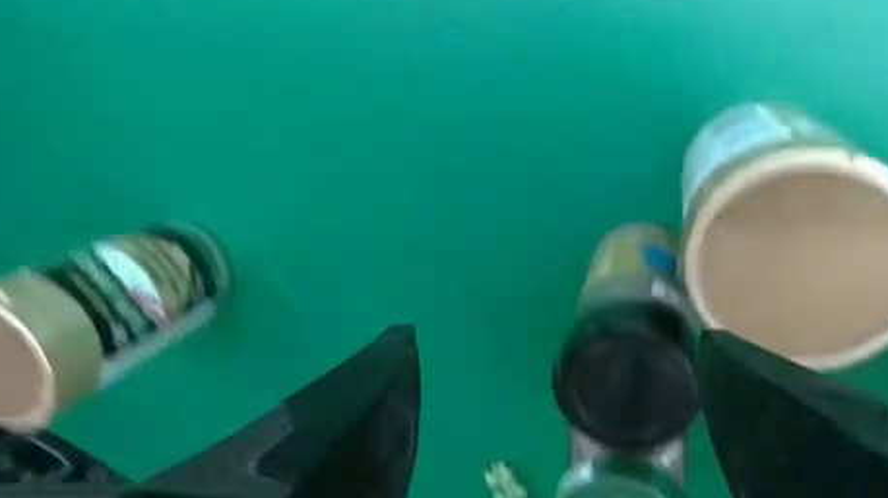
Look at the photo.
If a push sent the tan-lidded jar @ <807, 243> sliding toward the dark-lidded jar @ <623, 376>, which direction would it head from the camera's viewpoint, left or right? left
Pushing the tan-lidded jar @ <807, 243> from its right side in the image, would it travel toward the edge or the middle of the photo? the middle
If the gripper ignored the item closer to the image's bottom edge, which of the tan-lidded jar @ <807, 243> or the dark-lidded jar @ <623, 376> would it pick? the tan-lidded jar
